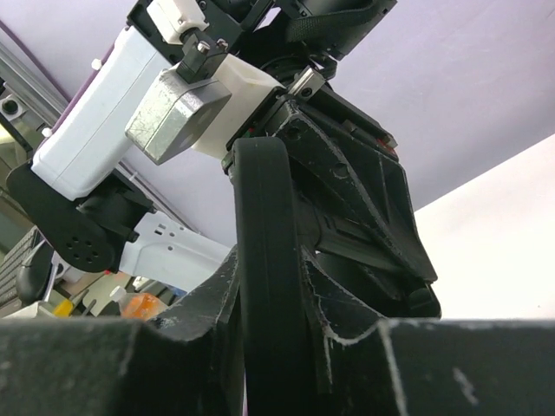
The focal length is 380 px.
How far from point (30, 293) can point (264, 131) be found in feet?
1.624

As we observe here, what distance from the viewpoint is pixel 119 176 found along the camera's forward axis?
406 mm

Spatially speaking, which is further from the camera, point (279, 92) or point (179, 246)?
point (179, 246)

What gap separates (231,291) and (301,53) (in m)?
0.206

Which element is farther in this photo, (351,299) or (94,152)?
(94,152)

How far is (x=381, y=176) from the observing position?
22.6cm

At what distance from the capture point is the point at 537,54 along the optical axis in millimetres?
558

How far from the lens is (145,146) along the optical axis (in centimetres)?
17.9

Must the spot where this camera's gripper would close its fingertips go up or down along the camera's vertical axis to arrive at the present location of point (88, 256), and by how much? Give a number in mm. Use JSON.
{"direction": "down", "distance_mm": 32}

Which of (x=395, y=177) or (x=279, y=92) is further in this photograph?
(x=395, y=177)

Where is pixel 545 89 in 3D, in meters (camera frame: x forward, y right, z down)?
(0.582, 0.418, -0.185)

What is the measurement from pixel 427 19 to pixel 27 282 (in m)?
0.693

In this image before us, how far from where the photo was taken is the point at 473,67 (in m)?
0.577

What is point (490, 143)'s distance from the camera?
0.635 metres

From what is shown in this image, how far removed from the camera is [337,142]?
0.694 feet

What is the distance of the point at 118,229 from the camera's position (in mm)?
367

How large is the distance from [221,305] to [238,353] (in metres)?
0.013

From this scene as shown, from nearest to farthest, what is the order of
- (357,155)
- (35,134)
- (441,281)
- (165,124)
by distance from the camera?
1. (165,124)
2. (357,155)
3. (441,281)
4. (35,134)

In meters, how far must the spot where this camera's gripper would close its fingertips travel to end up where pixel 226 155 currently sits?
0.089

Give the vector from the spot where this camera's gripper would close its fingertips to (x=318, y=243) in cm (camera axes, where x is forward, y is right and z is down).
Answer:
(3.5, 2.3, 0.0)

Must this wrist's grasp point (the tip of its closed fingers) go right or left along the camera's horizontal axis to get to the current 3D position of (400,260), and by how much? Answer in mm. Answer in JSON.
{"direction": "right", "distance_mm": 69}

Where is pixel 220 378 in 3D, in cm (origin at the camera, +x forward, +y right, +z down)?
(6.3, -1.0, 2.9)

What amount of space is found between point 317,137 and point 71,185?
256 mm

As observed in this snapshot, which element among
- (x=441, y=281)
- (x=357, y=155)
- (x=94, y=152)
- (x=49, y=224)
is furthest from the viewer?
(x=441, y=281)

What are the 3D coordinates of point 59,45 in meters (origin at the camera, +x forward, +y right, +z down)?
(0.617, -0.362, -0.270)

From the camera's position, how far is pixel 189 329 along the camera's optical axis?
6.9cm

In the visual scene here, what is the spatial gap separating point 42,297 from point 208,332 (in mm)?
558
